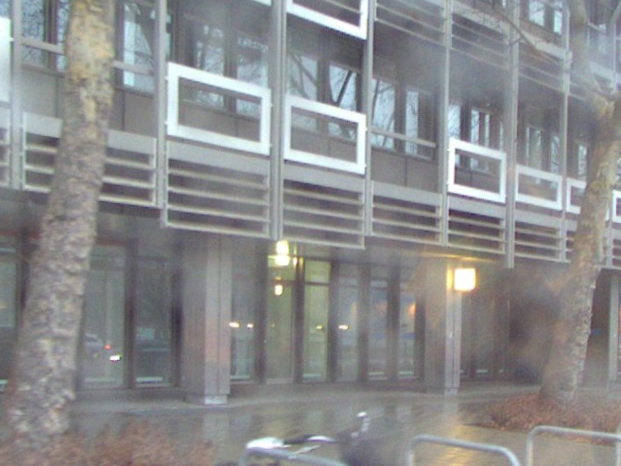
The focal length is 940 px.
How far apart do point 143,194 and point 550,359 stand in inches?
289

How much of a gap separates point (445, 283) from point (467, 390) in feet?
8.75

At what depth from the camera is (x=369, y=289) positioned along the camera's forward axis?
24557 millimetres

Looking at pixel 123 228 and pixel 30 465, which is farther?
pixel 123 228

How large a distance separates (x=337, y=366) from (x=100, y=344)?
8245mm

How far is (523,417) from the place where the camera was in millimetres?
15031

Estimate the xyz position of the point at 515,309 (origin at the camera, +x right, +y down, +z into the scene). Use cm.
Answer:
(639, 234, 2972)

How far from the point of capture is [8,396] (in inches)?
336

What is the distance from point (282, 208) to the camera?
16423mm

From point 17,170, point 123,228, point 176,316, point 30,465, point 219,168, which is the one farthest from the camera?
point 176,316

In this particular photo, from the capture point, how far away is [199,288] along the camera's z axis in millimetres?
17311

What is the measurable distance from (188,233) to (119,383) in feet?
12.0

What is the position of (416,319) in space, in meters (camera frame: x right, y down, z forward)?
(3.15, 2.53, 28.19)

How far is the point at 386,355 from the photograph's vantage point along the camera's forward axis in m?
28.8

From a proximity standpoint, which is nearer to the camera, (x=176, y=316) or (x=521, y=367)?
(x=176, y=316)

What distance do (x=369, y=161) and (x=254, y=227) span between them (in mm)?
3274

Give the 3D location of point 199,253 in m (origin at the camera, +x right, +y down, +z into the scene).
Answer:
(-2.06, 0.38, 17.40)

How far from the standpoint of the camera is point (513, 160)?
21.9 m

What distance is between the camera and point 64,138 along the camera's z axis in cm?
897

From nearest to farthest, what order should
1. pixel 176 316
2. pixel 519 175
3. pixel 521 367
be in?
pixel 176 316 < pixel 519 175 < pixel 521 367

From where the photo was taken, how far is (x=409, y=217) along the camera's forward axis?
2083cm

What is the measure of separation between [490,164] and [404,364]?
20.2 feet

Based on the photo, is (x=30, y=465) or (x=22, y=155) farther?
(x=22, y=155)
